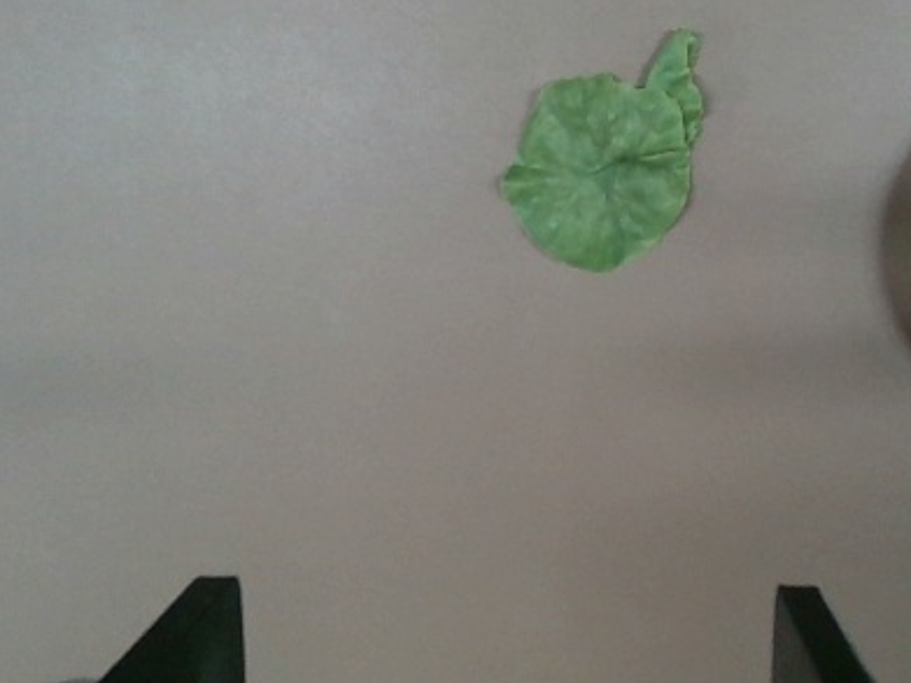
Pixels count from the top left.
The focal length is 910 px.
Tell me how much farther the gripper must advance to line up with the lettuce @ (604, 175).
a) 373 millimeters
b) 568 millimeters
a)
what's the in-plane offset to the lettuce @ (604, 175) from the tool tip's line
a) right by 32 millimeters, up by 95 millimeters
b) left by 32 millimeters, down by 95 millimeters
c) right by 32 millimeters, down by 95 millimeters
d) left by 32 millimeters, up by 95 millimeters
a)
